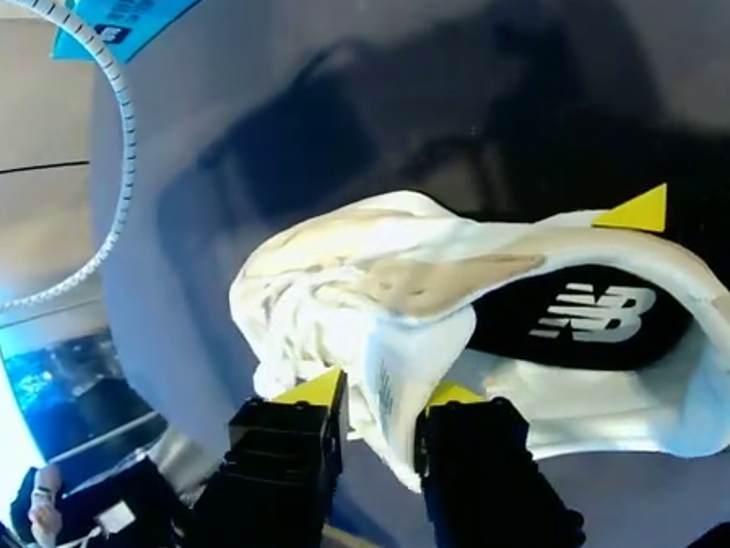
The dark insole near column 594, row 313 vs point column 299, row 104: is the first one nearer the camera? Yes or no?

Yes.

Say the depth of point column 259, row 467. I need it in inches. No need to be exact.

About 3 in.

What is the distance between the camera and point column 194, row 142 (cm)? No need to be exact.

About 30 cm.

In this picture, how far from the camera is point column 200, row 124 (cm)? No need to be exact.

About 29 cm.

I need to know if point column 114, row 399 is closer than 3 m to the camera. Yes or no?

Yes.

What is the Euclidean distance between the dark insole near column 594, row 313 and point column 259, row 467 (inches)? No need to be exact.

About 6 in.

